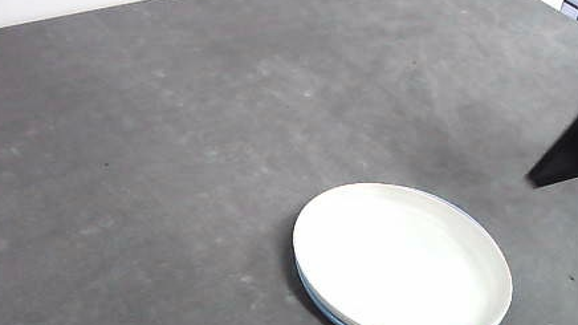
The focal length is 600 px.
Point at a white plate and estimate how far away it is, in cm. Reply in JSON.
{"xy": [398, 263], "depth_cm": 56.4}
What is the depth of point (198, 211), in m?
0.58
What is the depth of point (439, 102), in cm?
77.9
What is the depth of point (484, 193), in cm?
67.0
